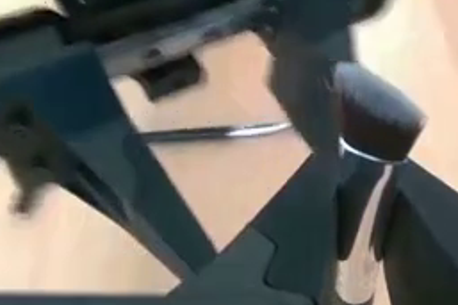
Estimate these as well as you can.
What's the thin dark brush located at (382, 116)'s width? About 14 millimeters.
